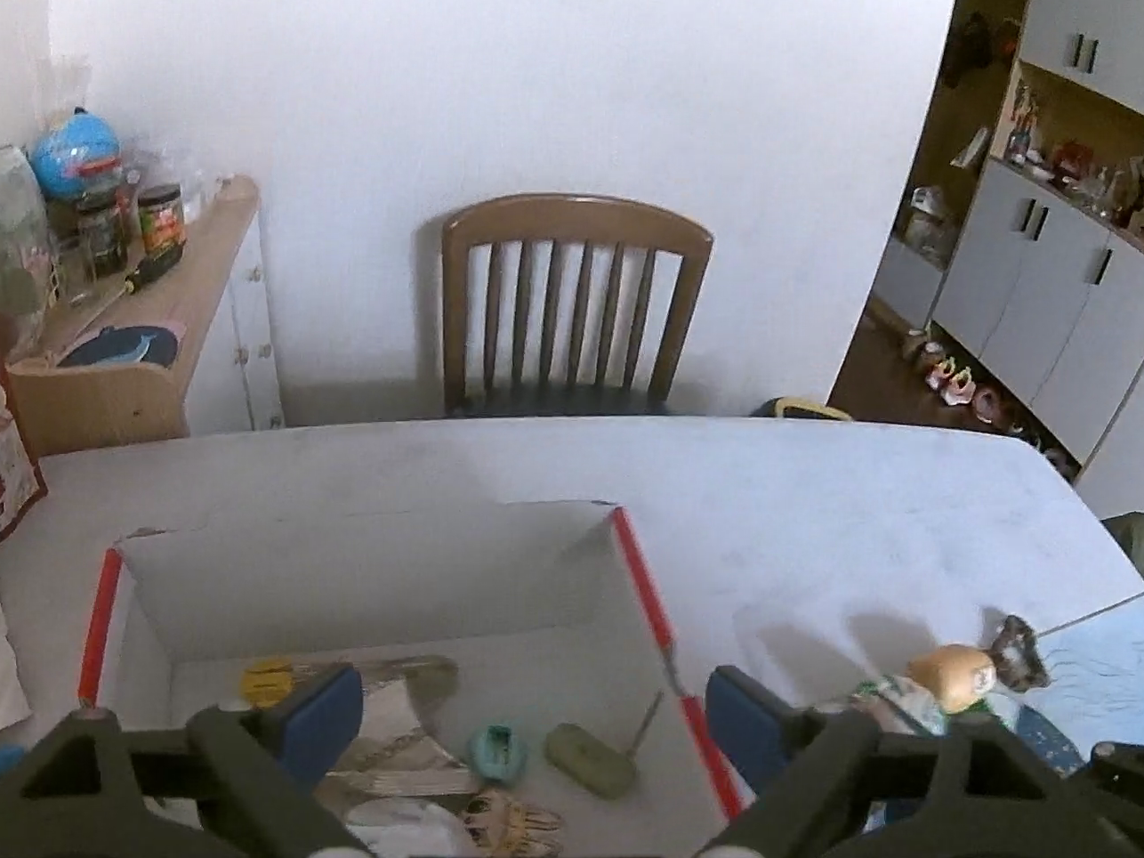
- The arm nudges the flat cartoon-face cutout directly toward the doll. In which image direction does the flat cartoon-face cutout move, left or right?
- right
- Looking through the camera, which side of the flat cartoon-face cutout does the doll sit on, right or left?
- right
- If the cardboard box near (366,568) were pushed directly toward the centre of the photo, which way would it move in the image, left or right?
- right
